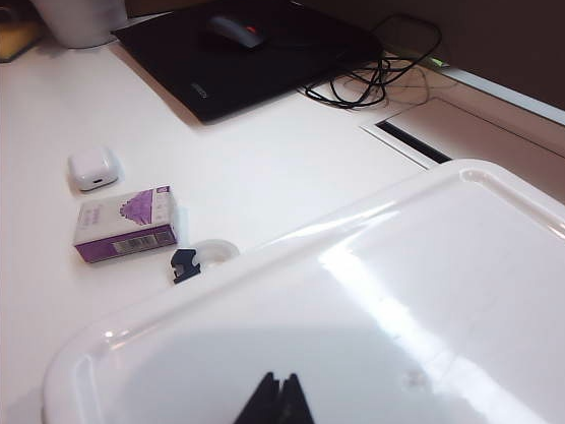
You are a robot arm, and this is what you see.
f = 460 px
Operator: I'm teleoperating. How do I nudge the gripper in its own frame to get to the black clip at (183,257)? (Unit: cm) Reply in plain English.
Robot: The fingertips will meet the black clip at (183,257) after a gripper-frame move of 11.5 cm left, 15.2 cm down and 24.5 cm forward.
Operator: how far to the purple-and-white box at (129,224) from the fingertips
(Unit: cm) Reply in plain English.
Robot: The distance from the fingertips to the purple-and-white box at (129,224) is 35.1 cm.
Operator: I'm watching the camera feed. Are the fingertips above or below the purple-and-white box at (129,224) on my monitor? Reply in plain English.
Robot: The fingertips appear below the purple-and-white box at (129,224) in the photo.
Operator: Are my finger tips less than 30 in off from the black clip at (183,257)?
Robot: Yes.
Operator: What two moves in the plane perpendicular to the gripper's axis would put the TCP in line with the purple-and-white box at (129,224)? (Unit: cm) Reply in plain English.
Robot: To line the gripper up with the purple-and-white box at (129,224) in its own frame, it should move 16.9 cm left and 13.9 cm down.
